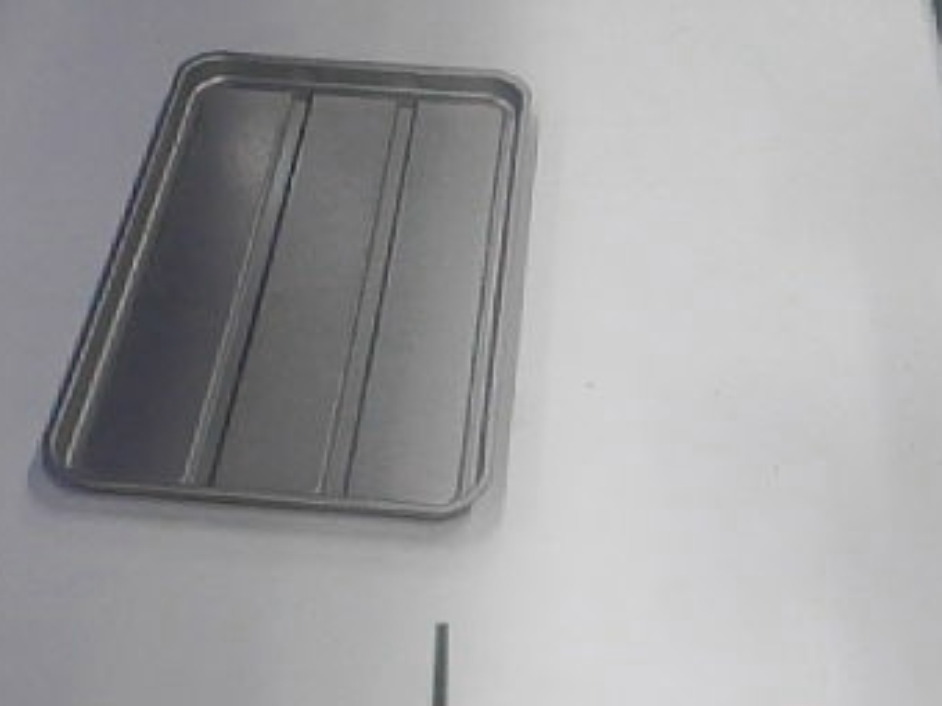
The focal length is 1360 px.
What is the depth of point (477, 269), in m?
0.50
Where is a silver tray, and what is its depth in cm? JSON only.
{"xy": [300, 322], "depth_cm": 48.6}
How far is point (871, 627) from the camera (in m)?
0.41
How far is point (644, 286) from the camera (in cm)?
50.2
